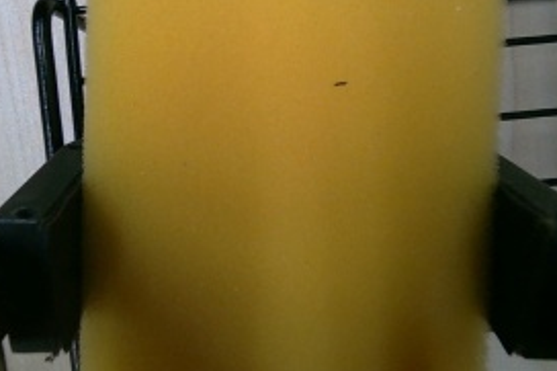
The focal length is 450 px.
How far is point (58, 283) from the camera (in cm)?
6.6
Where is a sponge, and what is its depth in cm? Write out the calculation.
Location: (295, 150)
Edges: (84, 143), (492, 152)
Apparent span = √((492 - 84)² + (152 - 143)²) = 408 px
Real span ≈ 6.4 cm
Depth = focal length · real span / apparent span = 450 · 6.4 / 408 = 7.1 cm
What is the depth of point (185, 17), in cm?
6.4
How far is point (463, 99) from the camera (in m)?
0.07
